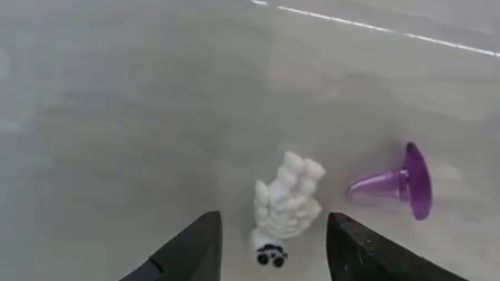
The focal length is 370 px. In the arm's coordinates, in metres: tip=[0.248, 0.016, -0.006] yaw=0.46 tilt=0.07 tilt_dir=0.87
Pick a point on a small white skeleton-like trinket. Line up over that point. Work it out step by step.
Small white skeleton-like trinket: at (284, 204)
Spot straight below the gripper: (283, 234)
Offset right in the image ≈ -0.001 m
Offset up in the image ≈ 0.014 m
Image right, in the arm's axes = (cos(yaw), sin(yaw)) = (cos(0.46), sin(0.46)) = (0.896, 0.444)
Image up, in the arm's axes = (-sin(yaw), cos(yaw)) = (-0.444, 0.896)
Move = offset right · image right + offset up · image up = -0.001 · (0.896, 0.444) + 0.014 · (-0.444, 0.896) = (-0.007, 0.012) m
Target = tip + move = (0.248, 0.016) + (-0.007, 0.012) = (0.241, 0.028) m
Length of the move = √((-0.007)² + 0.012²) = 0.014 m
Lined up before moving (within 0.02 m)? 0.014 < 0.02, so yes
